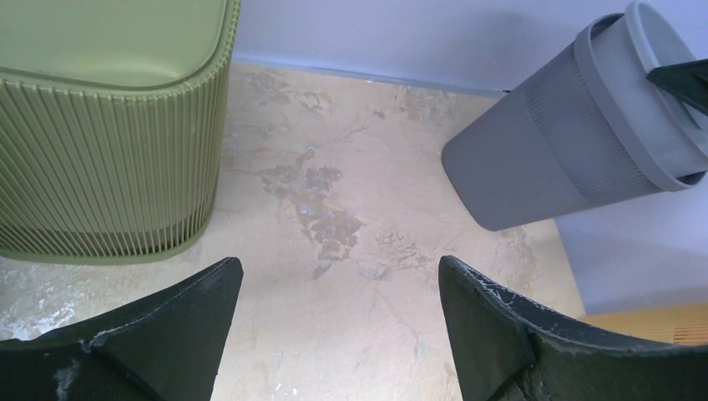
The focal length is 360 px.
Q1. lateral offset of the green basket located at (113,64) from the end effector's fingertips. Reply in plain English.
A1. Just about 0.108 meters to the left.

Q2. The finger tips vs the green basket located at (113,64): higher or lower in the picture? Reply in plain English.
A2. The finger tips are lower in the picture.

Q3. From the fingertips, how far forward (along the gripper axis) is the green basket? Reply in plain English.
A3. That'd be 0.080 meters.

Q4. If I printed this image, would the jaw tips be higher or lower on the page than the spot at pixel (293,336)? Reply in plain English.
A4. In the image, the jaw tips appear higher than the spot at pixel (293,336).

